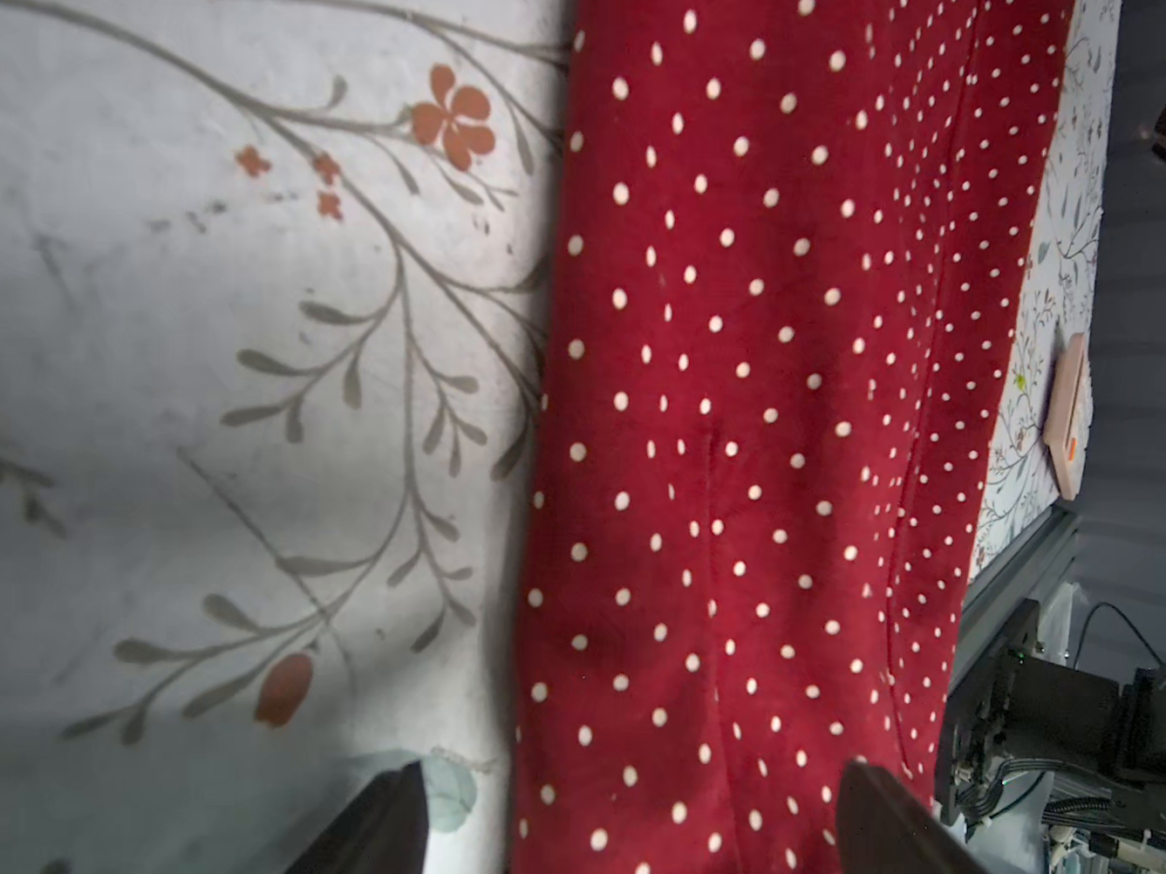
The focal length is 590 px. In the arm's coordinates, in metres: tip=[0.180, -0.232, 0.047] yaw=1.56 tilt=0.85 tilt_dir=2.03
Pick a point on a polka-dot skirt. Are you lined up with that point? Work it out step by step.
Polka-dot skirt: pixel (740, 394)
Spot straight below the gripper: (519, 725)
Gap right in the picture ~ 0.061 m
Gap up in the picture ~ 0.060 m
Picture right, in the arm's axes = (cos(yaw), sin(yaw)) = (cos(1.56), sin(1.56)) = (0.011, 1.000)
Picture up, in the arm's axes = (-sin(yaw), cos(yaw)) = (-1.000, 0.011)
Move = gap right * picture right + gap up * picture up = 0.061 * (0.011, 1.000) + 0.060 * (-1.000, 0.011) = (-0.059, 0.062) m
Goal = tip + move = (0.180, -0.232) + (-0.059, 0.062) = (0.121, -0.170) m
Distance to move = sqrt((-0.059)**2 + 0.062**2) = 0.086 m
Lined up (within 0.02 m)? 0.086 >= 0.02, so no
